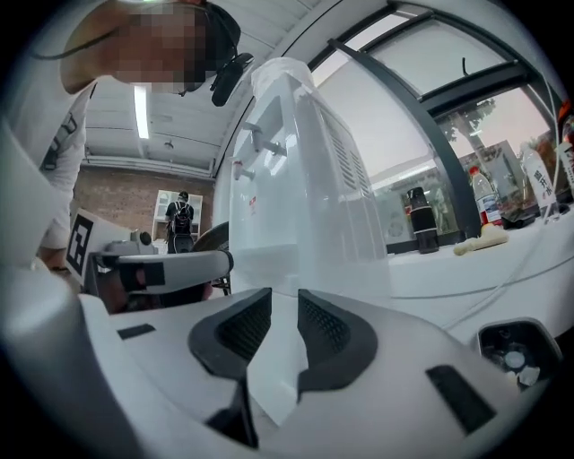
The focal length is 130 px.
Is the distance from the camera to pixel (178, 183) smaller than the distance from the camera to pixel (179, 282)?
No
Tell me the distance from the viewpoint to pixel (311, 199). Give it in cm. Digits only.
14.5
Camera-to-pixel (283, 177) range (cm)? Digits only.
23.3
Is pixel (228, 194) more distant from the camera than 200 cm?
Yes
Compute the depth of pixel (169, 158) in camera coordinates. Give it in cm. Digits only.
260.4
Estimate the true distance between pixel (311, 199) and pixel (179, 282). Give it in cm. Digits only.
14.8
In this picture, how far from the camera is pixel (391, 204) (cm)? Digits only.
63.8
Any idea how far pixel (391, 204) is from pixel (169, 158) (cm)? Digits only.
434.0
